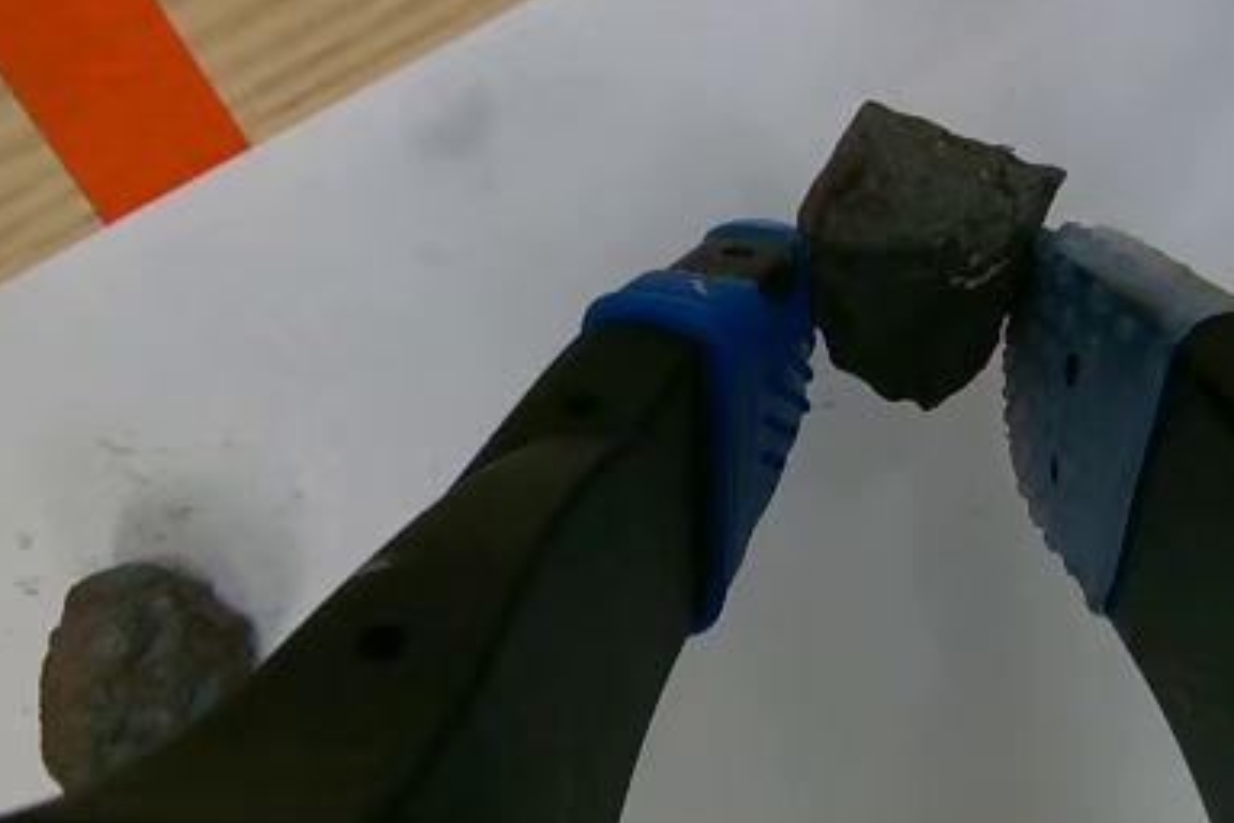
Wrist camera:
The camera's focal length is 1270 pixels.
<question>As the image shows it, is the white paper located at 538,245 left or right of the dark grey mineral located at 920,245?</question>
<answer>left</answer>
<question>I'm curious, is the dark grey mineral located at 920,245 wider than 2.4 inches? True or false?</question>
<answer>false</answer>
